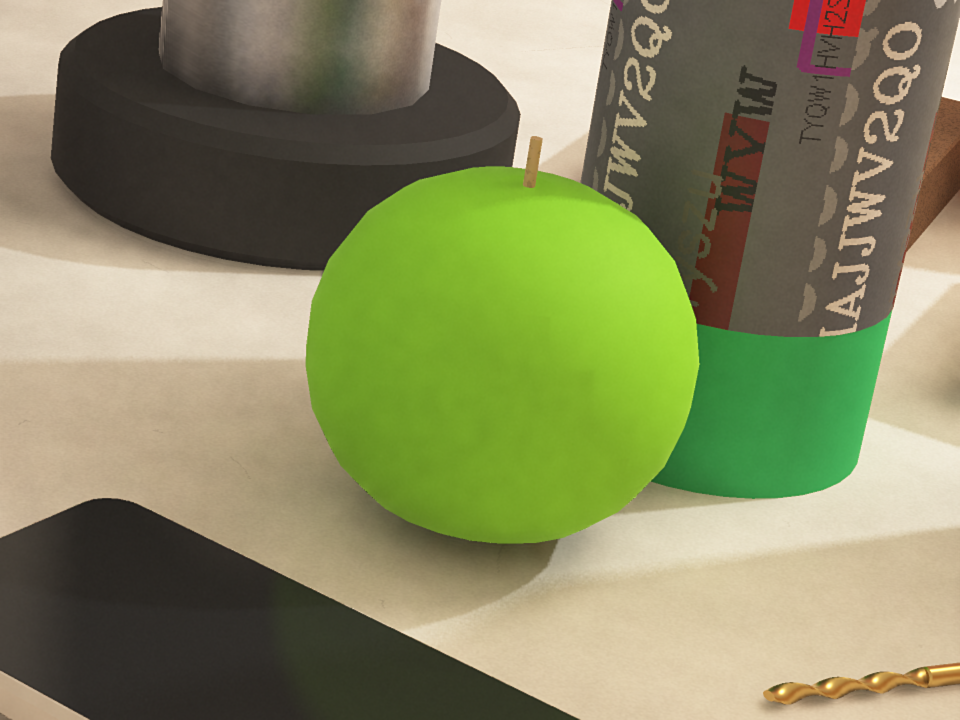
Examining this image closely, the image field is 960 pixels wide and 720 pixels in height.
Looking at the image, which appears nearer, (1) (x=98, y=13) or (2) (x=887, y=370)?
(2) (x=887, y=370)

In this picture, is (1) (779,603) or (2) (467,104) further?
(2) (467,104)

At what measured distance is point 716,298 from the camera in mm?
538

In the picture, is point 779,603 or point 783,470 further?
point 783,470

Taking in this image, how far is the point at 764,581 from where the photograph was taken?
0.52 metres

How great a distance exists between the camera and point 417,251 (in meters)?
0.49

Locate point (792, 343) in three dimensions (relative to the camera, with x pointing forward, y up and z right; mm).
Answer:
(543, 4, 68)

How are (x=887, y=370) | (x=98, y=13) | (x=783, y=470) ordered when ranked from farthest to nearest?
1. (x=98, y=13)
2. (x=887, y=370)
3. (x=783, y=470)

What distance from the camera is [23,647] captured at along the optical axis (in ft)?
1.44

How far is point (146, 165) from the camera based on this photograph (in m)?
0.64

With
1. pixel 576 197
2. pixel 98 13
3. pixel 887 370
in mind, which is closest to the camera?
pixel 576 197

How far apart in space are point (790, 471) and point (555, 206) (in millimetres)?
101

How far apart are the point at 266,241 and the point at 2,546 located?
18.0cm

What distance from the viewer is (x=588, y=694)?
0.47m

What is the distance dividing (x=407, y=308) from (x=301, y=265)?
0.538ft

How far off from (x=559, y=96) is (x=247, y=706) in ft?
1.36

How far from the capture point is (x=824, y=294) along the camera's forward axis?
54.0 cm

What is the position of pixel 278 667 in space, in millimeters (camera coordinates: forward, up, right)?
(446, -55, -36)

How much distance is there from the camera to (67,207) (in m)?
0.66

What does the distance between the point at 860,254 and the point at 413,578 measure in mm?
124

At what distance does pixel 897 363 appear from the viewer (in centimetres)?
64.4

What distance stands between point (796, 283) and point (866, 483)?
0.06 metres

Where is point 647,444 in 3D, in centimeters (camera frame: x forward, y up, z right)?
(49.4, -1.7, 3.3)
